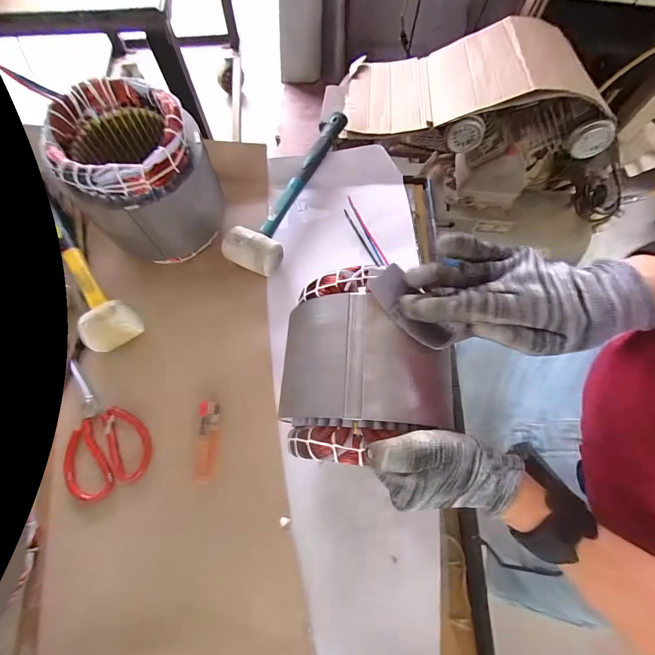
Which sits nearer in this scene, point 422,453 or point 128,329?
point 422,453

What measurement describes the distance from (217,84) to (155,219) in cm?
162.1

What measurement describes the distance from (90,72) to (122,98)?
1.443 meters

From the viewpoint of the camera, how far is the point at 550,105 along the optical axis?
0.745m

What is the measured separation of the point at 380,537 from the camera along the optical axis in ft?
1.143

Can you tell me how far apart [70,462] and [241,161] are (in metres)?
0.432

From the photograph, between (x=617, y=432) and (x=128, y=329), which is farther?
(x=128, y=329)

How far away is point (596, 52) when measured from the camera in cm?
99.2

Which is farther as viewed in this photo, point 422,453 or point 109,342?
point 109,342

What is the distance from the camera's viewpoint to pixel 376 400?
0.246 meters

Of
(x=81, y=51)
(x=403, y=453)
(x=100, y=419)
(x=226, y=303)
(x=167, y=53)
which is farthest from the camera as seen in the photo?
(x=81, y=51)

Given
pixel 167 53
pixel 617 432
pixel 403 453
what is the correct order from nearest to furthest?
pixel 403 453, pixel 617 432, pixel 167 53

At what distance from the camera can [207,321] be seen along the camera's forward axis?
17.39 inches

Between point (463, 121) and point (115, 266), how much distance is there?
713 mm

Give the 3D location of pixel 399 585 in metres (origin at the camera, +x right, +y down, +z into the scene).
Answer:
(0.071, 0.254, 0.329)

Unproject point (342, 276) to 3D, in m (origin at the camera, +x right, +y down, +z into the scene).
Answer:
(0.013, -0.045, 0.297)

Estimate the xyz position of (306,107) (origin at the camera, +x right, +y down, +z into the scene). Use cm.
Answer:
(-9.5, -97.8, 148.7)

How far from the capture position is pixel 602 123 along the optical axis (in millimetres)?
701

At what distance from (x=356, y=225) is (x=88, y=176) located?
1.015 feet

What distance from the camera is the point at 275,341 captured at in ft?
1.354

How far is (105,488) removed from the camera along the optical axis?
0.357m

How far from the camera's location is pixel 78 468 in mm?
360

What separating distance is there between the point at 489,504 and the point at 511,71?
88.8 centimetres
